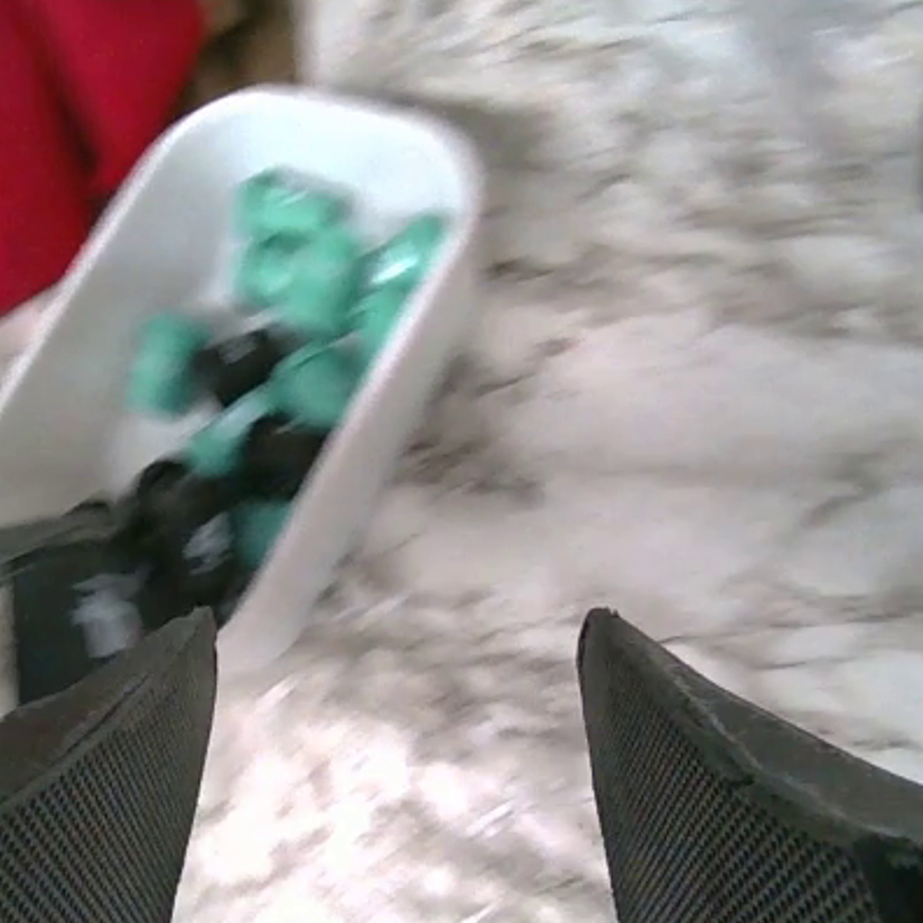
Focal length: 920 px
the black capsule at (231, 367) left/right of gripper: left
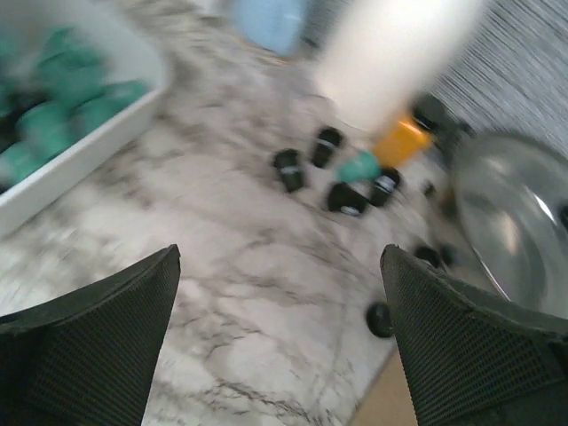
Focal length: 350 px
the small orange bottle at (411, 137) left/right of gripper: right
